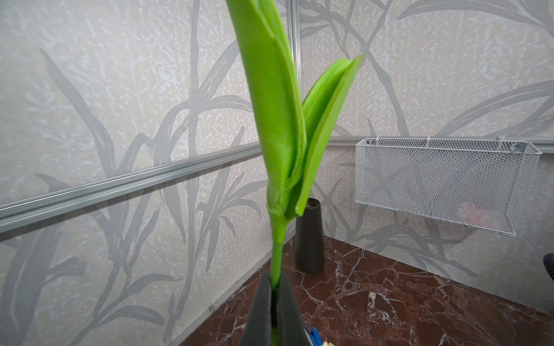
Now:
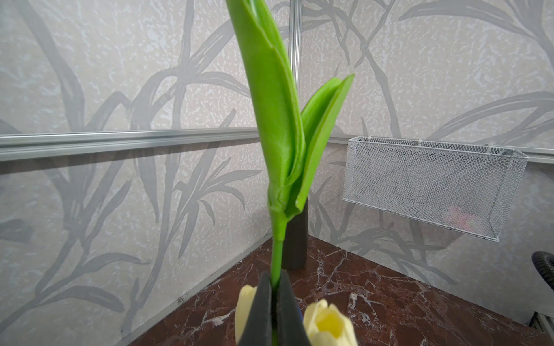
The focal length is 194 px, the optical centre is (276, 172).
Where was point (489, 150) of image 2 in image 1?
[501, 143]
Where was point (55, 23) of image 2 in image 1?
[85, 86]
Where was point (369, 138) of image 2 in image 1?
[376, 140]
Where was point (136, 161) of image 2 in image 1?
[161, 191]
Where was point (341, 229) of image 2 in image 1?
[356, 228]
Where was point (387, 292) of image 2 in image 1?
[406, 289]
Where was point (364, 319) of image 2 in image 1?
[384, 317]
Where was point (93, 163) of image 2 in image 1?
[126, 199]
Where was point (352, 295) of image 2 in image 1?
[371, 294]
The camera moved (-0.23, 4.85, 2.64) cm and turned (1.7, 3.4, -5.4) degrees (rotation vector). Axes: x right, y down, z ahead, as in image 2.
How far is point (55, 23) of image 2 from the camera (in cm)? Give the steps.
Same point in image 1: (85, 86)
Lens distortion: small, but non-square pixels can throw off triangulation
Depth by eye ~ 28.4 cm
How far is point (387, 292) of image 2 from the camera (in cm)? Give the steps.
Same point in image 1: (406, 289)
Lens distortion: small, but non-square pixels can throw off triangulation
Depth by eye ~ 52.6 cm
